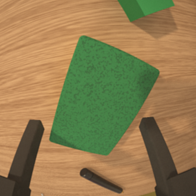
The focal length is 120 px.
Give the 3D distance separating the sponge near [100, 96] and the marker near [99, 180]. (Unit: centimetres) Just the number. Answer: 15.6
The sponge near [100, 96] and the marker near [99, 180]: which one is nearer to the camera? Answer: sponge
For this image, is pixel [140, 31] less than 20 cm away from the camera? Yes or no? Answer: Yes
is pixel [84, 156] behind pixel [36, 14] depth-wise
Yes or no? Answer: Yes
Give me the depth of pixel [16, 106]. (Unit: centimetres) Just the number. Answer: 10.6
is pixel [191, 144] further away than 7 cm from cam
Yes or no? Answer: Yes
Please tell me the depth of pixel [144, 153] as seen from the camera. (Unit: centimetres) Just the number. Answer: 15.3
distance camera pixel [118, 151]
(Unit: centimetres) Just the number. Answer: 14.4
